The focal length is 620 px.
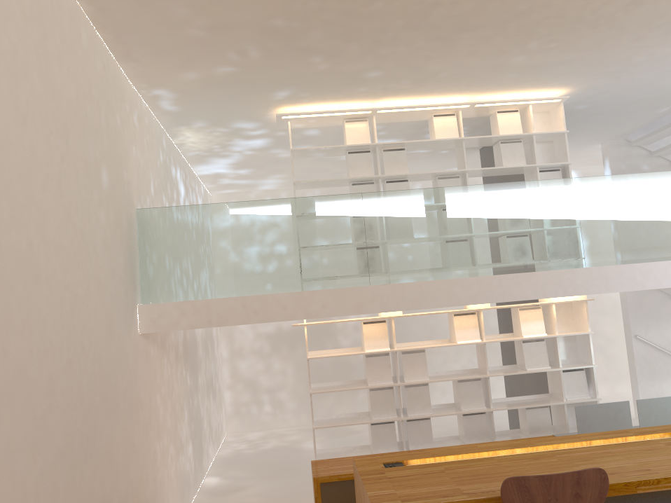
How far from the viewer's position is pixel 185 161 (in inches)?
309

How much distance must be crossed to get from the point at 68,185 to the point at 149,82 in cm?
200

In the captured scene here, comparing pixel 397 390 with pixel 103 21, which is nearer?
pixel 103 21

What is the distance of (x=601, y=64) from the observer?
222 inches

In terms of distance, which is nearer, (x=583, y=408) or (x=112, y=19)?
(x=112, y=19)

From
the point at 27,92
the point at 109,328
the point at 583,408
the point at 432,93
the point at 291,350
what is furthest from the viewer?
the point at 291,350

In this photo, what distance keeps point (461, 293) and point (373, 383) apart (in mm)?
1602

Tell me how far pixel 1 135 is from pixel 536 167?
16.8 ft

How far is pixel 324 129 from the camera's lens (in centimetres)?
702

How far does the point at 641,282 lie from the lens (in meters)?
5.10

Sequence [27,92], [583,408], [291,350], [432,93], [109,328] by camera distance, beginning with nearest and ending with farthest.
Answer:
1. [27,92]
2. [109,328]
3. [583,408]
4. [432,93]
5. [291,350]

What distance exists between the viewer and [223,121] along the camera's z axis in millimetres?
6392

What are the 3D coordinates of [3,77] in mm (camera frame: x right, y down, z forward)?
(-1454, -763, 2714)

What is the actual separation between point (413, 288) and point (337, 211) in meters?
0.88

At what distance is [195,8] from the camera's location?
4.11 m

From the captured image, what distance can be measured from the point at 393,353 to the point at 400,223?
1.66 m

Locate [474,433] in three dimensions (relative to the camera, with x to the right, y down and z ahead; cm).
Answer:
(137, 179, 615)

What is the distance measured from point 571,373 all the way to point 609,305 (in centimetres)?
486

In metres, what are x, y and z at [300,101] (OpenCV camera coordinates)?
(-0.33, -1.44, 5.98)

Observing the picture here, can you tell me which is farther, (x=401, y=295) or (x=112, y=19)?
(x=401, y=295)

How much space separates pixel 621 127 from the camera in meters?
8.10

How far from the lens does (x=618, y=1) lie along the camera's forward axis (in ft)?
14.8

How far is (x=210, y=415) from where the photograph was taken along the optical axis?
8.32m
